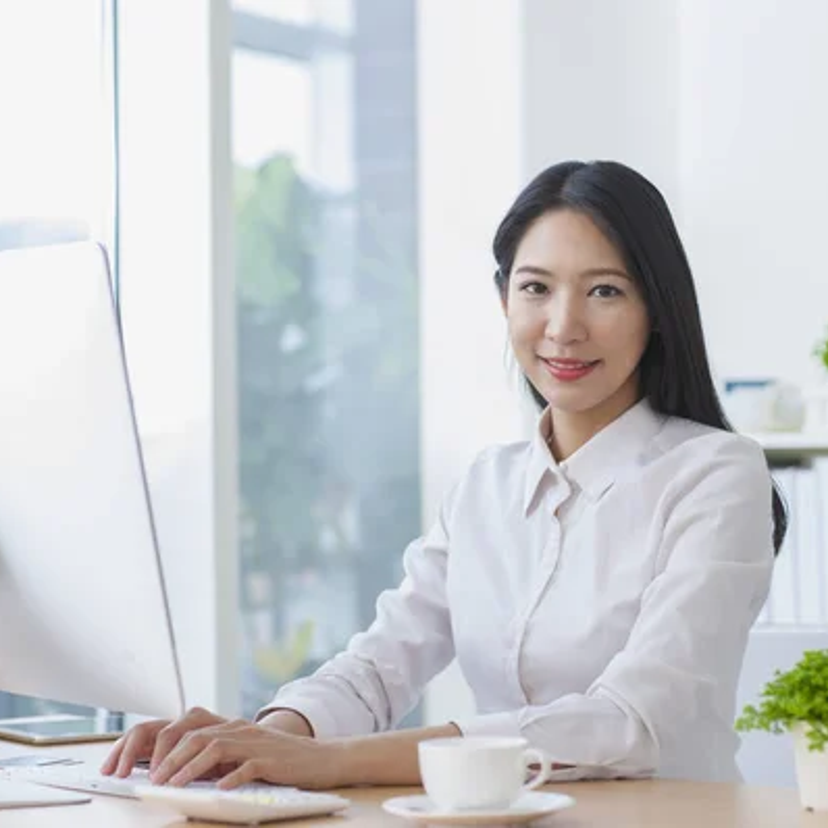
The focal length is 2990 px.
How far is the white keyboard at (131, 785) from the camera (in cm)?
280.2
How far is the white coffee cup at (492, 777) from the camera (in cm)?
247.0
